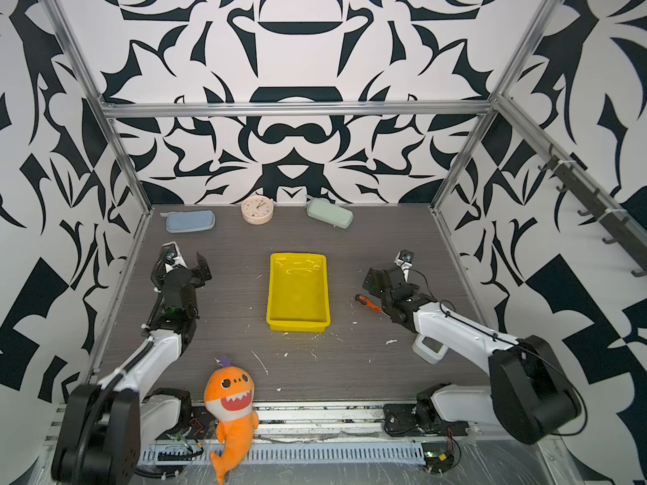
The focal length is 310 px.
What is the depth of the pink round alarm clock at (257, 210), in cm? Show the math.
Physical span ≈ 13.1 cm
Opposite edges: (240, 210), (274, 210)
Apparent span = 274 - 240 = 34 px
Depth = focal length × physical span / apparent span = 310 × 13.1 / 34 = 119.4 cm
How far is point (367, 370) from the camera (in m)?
0.844
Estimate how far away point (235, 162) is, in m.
1.120
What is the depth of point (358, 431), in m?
0.743
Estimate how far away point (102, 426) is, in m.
0.472
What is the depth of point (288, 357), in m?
0.860
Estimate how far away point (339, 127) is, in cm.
102.9
